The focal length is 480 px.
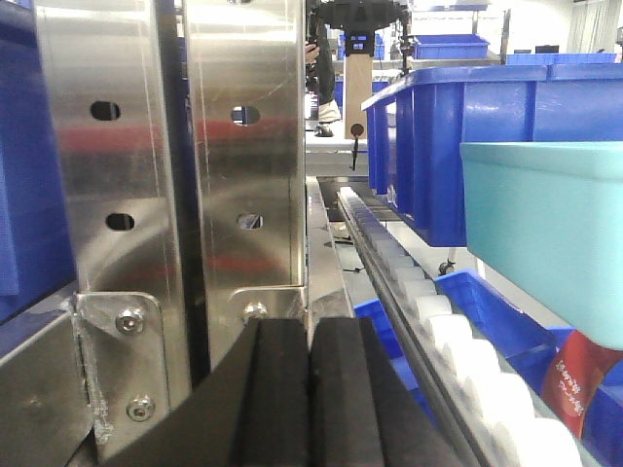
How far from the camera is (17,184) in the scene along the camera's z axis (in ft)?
0.76

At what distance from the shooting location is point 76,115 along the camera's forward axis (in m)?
0.21

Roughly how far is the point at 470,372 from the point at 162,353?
173mm

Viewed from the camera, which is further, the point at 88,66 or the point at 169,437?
the point at 88,66

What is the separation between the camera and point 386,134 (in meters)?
0.71

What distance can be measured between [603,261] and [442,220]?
0.23 m

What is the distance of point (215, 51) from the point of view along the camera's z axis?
20.3 centimetres

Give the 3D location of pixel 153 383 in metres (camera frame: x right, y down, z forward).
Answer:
(-0.073, 0.088, 0.249)

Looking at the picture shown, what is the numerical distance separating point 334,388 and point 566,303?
0.793ft

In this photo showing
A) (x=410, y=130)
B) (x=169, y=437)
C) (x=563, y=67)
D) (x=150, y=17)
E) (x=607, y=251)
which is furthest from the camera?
(x=410, y=130)

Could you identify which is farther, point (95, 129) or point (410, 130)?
point (410, 130)

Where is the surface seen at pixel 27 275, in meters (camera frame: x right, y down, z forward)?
(-0.134, 0.032, 0.243)

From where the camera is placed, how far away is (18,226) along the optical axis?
9.24 inches

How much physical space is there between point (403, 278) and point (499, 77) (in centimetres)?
20.1

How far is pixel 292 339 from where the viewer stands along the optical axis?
104mm

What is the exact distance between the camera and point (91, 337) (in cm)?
24.1

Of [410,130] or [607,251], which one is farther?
[410,130]

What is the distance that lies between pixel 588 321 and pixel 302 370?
0.22 metres

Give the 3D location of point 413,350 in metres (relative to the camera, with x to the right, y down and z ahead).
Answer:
(0.080, 0.094, 0.329)

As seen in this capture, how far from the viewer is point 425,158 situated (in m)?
0.49

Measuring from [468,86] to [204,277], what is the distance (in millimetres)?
323

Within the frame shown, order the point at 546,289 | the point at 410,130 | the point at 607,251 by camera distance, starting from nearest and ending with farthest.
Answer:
1. the point at 607,251
2. the point at 546,289
3. the point at 410,130

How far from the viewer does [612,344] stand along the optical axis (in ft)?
0.76
